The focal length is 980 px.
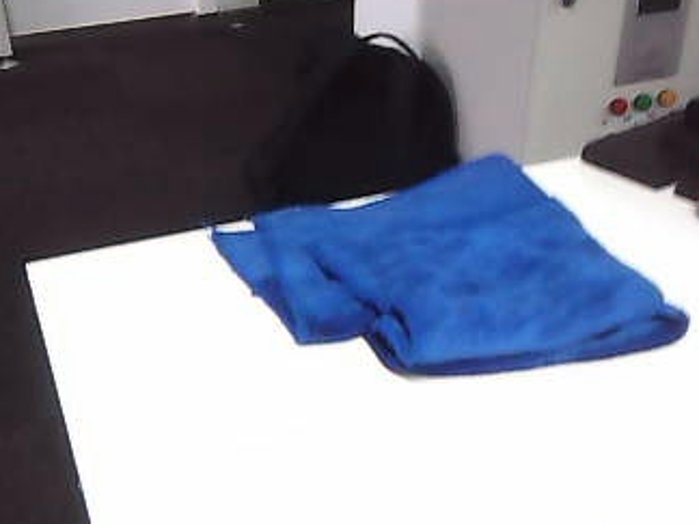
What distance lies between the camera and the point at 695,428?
0.49m

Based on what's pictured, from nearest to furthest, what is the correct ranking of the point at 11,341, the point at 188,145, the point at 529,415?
the point at 529,415 < the point at 11,341 < the point at 188,145

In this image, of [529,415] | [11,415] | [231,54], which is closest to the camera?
[529,415]

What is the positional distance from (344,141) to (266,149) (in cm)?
17.8

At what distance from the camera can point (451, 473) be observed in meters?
0.45

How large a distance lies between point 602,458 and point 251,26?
11.509 ft

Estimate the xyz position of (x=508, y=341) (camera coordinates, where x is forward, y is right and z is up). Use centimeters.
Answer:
(50.9, 8.0, -4.1)

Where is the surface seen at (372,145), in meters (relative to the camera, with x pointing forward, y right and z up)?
(2.293, 0.051, 0.268)

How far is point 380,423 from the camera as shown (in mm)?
486

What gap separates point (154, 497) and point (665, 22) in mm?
1896

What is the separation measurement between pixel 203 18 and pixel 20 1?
0.71 meters

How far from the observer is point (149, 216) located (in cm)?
232.5

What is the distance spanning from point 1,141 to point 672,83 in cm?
177.6

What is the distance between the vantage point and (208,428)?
48.2 cm

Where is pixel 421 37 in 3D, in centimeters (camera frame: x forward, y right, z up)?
(235.5, 16.5, 52.2)

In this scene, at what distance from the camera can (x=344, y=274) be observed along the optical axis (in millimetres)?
576

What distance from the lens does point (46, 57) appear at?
3514 millimetres

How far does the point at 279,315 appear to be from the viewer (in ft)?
1.89

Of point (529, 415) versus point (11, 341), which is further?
point (11, 341)

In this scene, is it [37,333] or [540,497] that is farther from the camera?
[37,333]

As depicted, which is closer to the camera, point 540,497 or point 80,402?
point 540,497

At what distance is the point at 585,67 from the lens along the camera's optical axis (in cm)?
204.3

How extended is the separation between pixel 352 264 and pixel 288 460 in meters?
0.16
